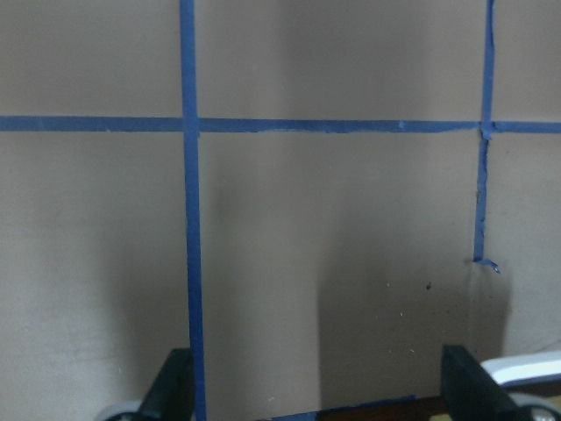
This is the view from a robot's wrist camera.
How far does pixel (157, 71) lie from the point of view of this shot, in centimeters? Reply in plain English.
Looking through the camera, pixel (157, 71) is about 28.5 cm away.
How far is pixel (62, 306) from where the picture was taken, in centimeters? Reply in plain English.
The range from the camera to pixel (62, 306) is 28.5 cm.
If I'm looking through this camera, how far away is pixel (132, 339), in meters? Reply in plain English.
Seen from the camera, pixel (132, 339) lies at a depth of 0.298 m.
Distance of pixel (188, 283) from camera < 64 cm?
Yes.
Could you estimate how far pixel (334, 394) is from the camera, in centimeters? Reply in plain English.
Pixel (334, 394) is at a depth of 33.9 cm.
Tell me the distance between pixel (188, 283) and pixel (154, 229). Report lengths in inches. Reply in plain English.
The distance of pixel (188, 283) from pixel (154, 229) is about 1.9 in.
